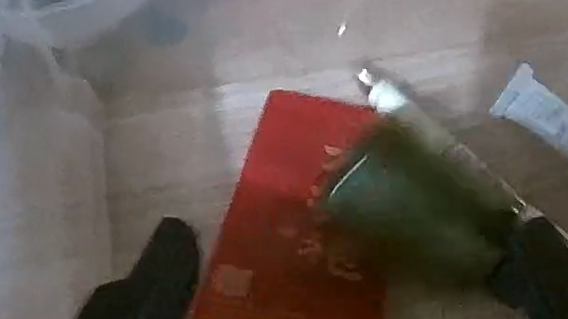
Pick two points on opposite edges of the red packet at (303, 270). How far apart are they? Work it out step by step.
True span: about 5.4 cm
Edges: (214, 251), (384, 287)
Apparent span = sqrt((384 - 214)^2 + (287 - 251)^2) = 174 px
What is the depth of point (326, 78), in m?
0.236
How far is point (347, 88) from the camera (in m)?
0.235
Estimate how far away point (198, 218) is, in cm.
19.6
